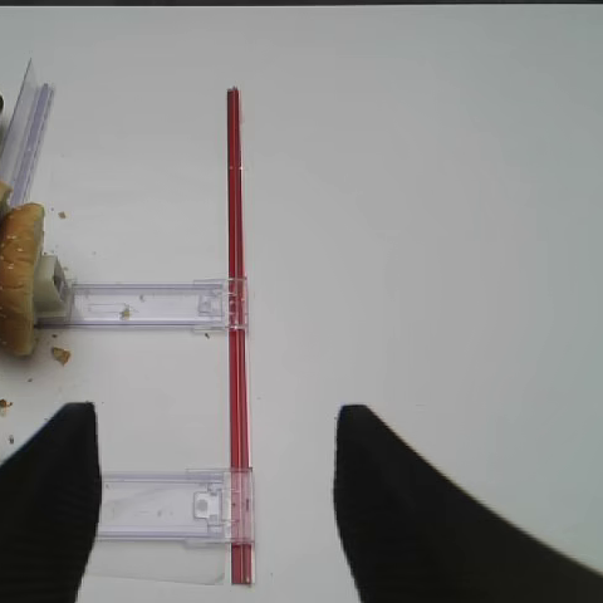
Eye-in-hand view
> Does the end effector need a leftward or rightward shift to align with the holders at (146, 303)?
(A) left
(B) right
A
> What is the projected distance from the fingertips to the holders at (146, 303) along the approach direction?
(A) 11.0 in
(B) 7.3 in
B
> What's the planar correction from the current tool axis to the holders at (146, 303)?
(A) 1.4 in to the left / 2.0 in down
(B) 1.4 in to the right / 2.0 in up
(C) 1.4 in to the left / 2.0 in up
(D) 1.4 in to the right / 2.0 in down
A
